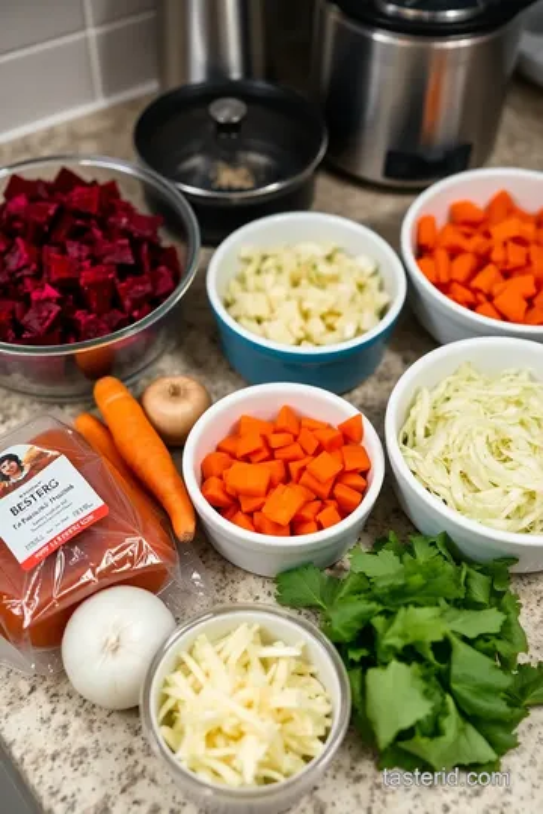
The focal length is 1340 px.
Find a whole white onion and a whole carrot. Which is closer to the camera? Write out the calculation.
Whole white onion: at (113, 644), depth ≈ 82.4 cm
Whole carrot: at (145, 452), depth ≈ 94.1 cm
Comparison: 82.4 < 94.1
Answer: whole white onion
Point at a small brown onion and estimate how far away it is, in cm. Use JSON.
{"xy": [175, 406], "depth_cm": 96.1}
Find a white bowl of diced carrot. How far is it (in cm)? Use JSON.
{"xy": [282, 475], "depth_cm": 91.8}
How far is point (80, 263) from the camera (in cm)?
99.4
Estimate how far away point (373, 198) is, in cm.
117.7
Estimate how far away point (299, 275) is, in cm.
103.7
